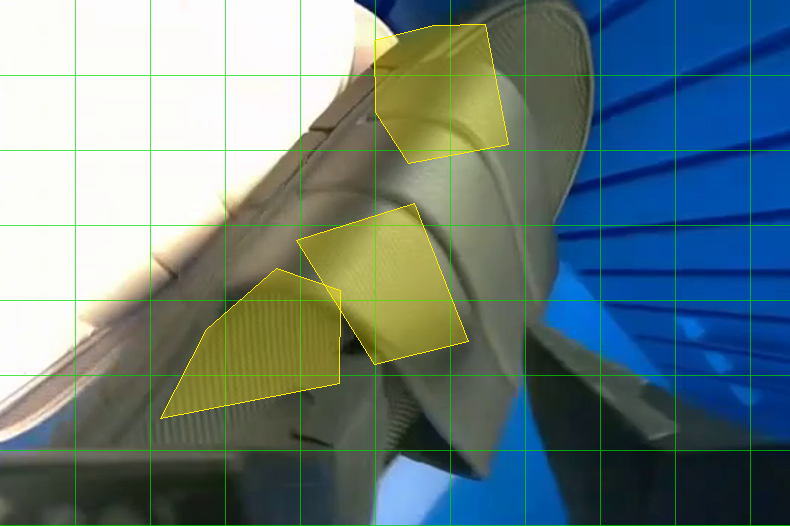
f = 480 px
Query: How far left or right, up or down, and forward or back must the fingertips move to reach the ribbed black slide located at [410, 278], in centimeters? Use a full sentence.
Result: The gripper-frame move from the fingertips to the ribbed black slide located at [410, 278] is 1.3 cm to the left, 1.5 cm up and 0.2 cm forward.
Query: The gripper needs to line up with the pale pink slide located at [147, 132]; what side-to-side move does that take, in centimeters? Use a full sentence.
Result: The lateral move that lines the hand up with the pale pink slide located at [147, 132] is 9.1 cm to the left.
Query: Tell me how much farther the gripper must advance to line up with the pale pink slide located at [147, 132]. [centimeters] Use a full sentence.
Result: The forward offset of the pale pink slide located at [147, 132] from the gripper's fingertips along the gripper's pointing direction is 4.7 cm.
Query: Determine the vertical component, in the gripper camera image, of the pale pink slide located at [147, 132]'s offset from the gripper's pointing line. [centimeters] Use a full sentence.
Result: The up/down move of the end effector in its own frame that lines it up with the pale pink slide located at [147, 132] is 4.2 cm up.
